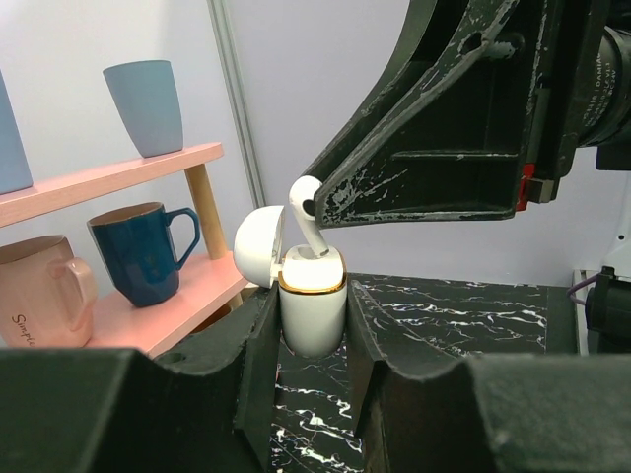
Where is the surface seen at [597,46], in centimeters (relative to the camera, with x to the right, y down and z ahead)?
(9.9, -6.8, 13.4)

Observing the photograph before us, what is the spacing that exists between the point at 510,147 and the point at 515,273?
74.1 cm

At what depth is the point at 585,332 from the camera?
57.9 centimetres

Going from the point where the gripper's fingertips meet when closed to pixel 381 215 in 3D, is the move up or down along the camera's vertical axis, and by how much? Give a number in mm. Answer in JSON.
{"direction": "up", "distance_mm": 28}

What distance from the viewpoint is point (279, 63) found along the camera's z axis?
34.75 inches

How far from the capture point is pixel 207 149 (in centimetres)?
44.8

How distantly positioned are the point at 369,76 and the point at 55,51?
0.566 metres

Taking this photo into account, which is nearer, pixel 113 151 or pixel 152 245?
pixel 152 245

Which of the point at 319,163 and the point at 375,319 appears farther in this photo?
the point at 319,163

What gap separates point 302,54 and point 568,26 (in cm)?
80.2

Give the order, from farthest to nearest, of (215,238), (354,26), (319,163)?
(354,26), (215,238), (319,163)

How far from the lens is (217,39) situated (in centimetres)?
91.0

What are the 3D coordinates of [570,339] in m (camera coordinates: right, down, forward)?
(0.382, 0.150, 0.573)

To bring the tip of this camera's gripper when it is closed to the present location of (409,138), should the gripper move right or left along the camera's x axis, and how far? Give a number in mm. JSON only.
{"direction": "right", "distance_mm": 35}

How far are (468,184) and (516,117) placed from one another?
29 millimetres

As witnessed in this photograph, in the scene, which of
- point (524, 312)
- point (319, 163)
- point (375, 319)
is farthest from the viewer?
point (524, 312)

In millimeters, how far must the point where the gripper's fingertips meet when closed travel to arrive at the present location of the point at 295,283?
32

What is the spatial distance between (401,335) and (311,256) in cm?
4.8

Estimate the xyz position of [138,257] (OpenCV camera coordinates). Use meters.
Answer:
(-0.200, 0.020, 0.429)

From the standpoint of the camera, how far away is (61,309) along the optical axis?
35.6cm

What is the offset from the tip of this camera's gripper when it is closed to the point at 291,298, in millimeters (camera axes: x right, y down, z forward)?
(-6, -2, -31)

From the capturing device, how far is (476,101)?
0.144m

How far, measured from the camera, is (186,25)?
2.755ft

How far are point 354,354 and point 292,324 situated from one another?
0.083 feet

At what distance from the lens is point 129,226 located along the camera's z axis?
41.7 centimetres

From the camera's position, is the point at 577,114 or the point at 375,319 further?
the point at 577,114

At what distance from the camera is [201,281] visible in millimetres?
504
